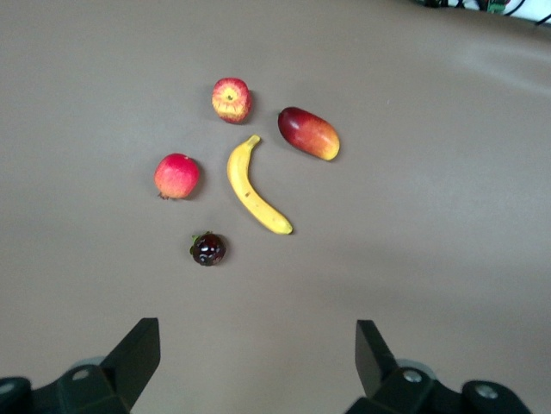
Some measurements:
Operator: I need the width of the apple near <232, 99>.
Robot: 67mm
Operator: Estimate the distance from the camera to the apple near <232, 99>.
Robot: 562mm
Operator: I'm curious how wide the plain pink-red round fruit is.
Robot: 75mm
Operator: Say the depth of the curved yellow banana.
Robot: 602mm
